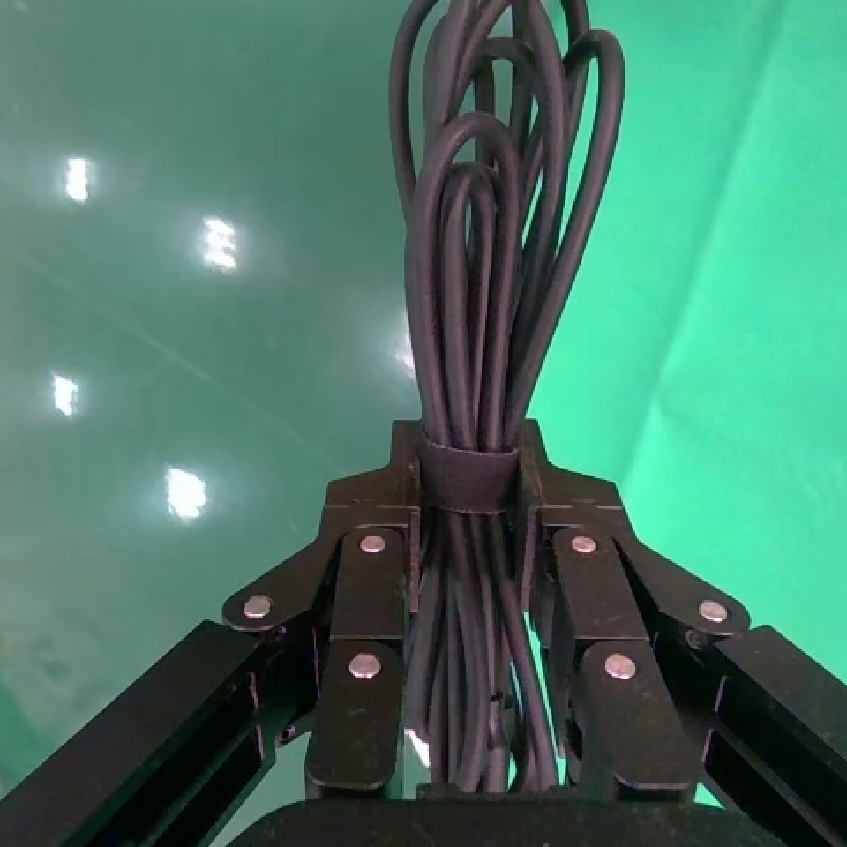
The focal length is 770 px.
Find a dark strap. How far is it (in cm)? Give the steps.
Location: (466, 477)
Opposite edges: (462, 511), (469, 452)
Span in the image = sqrt((469 - 462)^2 + (511 - 452)^2) = 59 px
Physical span ≈ 1.2 cm
Distance from the camera = focal length * physical span / span in the image = 770 * 1.2 / 59 = 15.7 cm
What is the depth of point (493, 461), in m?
0.148
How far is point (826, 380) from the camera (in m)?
0.220
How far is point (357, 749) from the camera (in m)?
0.082
